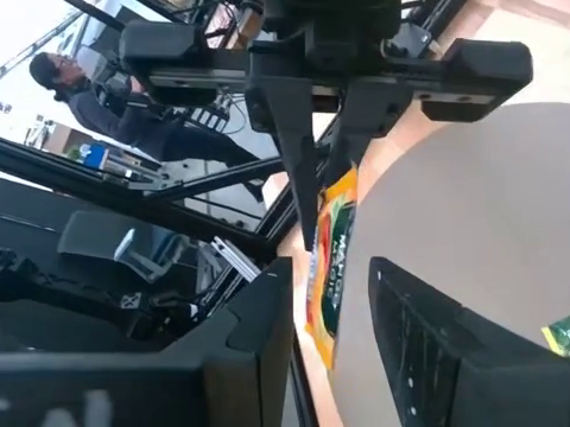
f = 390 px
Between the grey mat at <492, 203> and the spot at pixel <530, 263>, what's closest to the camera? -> The spot at pixel <530, 263>
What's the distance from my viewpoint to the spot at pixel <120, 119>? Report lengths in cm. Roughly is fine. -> 205 centimeters
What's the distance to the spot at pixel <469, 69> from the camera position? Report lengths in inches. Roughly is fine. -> 7 inches
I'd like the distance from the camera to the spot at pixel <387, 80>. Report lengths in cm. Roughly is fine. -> 18 centimeters
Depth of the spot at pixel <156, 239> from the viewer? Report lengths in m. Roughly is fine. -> 2.85 meters
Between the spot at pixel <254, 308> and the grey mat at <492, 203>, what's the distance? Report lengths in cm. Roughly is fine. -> 35 centimeters
